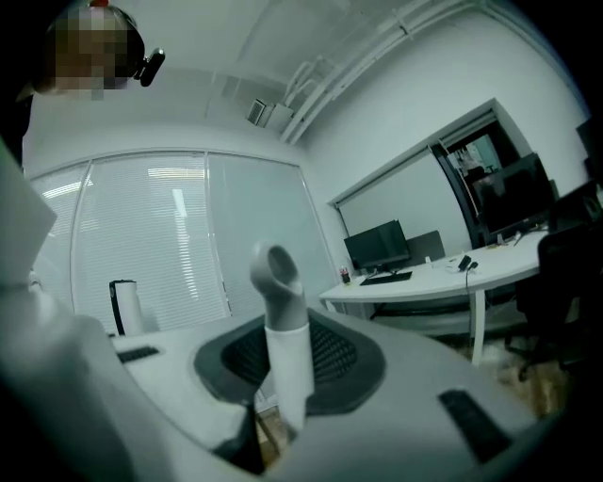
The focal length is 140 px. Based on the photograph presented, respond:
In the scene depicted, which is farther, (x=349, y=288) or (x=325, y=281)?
(x=325, y=281)

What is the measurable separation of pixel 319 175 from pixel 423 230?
57.29 inches

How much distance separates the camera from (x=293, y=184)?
65.26 inches

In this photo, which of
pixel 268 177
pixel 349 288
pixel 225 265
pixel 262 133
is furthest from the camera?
pixel 262 133

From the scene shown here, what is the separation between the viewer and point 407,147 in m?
0.99

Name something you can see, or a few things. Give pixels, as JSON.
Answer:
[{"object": "white broom handle", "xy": [284, 350]}]

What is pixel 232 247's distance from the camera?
3.487 feet

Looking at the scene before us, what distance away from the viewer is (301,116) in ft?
4.69

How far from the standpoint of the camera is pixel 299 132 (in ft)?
5.58

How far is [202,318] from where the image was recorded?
0.78 meters

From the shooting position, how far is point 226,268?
39.02 inches

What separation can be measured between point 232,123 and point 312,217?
158.7cm

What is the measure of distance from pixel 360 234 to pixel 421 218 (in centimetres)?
64.3

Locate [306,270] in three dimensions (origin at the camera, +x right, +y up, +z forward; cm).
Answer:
(10.4, -30.4, 138.9)

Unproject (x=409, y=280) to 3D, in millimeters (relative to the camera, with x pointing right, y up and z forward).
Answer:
(806, -285, 838)

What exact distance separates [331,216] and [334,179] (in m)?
0.48

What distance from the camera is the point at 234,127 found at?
4.623ft

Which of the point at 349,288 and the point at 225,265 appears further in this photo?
the point at 349,288
